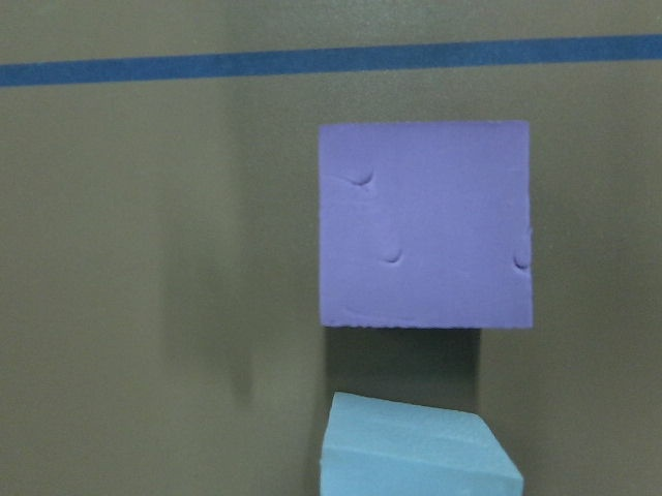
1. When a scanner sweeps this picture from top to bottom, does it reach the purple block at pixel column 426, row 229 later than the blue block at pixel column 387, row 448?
no
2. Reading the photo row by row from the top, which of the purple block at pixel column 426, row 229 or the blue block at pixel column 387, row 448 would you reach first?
the purple block
